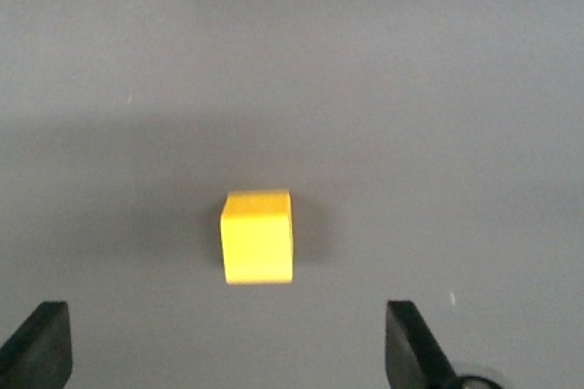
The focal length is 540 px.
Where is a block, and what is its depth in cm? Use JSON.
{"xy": [256, 237], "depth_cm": 38.6}
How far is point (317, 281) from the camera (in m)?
0.45
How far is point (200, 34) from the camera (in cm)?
40.7
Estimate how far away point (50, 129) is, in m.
0.43
